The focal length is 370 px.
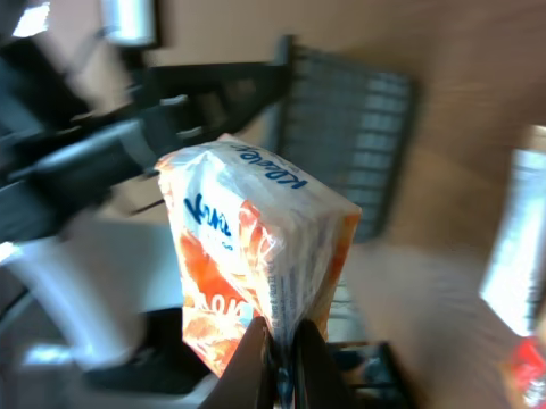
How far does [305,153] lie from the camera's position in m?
0.675

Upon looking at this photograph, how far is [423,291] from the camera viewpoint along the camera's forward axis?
0.573m

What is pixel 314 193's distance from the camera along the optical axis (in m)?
0.088

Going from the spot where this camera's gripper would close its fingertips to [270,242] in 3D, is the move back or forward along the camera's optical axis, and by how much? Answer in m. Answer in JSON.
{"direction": "back", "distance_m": 0.019}

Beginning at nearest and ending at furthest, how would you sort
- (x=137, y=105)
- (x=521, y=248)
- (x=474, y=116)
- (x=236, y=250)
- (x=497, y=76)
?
(x=236, y=250) < (x=137, y=105) < (x=521, y=248) < (x=497, y=76) < (x=474, y=116)

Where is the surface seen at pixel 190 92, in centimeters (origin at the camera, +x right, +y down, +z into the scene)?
(-5.5, -7.6, 25.2)

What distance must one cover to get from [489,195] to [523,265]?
0.123m

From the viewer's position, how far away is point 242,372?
6.6cm

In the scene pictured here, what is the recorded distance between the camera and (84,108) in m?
0.299

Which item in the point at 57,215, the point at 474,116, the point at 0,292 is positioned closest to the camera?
the point at 57,215

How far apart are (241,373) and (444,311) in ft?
1.727

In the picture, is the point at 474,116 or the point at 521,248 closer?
the point at 521,248

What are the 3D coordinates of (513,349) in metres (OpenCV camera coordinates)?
(0.259, 0.156, 0.383)

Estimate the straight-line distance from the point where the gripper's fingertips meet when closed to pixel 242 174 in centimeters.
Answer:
4.4

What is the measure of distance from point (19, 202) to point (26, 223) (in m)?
0.020

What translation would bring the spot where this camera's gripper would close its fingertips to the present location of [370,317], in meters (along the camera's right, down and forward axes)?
(0.200, 0.202, 0.667)

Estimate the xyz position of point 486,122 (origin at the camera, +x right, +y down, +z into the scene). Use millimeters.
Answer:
(284, -110, 476)

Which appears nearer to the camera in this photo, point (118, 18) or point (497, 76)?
point (118, 18)

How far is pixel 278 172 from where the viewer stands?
0.097 m

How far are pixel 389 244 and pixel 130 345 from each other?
495 mm

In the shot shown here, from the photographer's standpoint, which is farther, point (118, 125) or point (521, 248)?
point (521, 248)

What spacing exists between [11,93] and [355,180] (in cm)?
56.3

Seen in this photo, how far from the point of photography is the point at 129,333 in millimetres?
418

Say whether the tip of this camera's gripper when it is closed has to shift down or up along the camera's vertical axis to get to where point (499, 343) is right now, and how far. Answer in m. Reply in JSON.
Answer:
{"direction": "down", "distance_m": 0.123}

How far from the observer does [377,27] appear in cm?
95.5

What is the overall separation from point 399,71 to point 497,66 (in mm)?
327

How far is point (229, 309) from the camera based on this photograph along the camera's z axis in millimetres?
107
